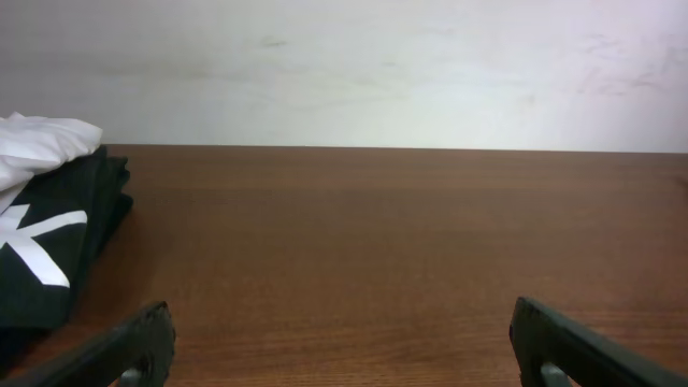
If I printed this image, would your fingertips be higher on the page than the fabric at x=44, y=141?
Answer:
no
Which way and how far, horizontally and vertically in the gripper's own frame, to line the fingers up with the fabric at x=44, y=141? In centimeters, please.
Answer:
27.8 centimeters left; 2.4 centimeters down
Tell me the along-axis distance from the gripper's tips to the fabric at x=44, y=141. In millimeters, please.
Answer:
approx. 236 millimeters
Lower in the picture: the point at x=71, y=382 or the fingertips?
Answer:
the point at x=71, y=382
